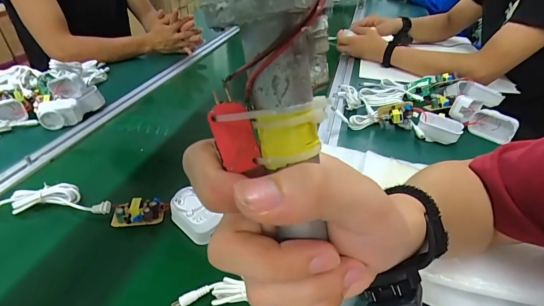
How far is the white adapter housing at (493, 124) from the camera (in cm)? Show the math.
Edges: (472, 117), (514, 135)
Actual size ≈ 8.3 cm
Size in the image = √((514 − 472)² + (135 − 117)²) = 46 px
Focal length ≈ 320 px
Distance = focal length × actual size / size in the image = 320 × 8.3 / 46 = 57.7 cm
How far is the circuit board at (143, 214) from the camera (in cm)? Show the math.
Edges: (113, 213), (167, 209)
Actual size ≈ 7.0 cm
Size in the image = √((167 − 113)² + (213 − 209)²) = 54 px
Distance = focal length × actual size / size in the image = 320 × 7.0 / 54 = 41.5 cm
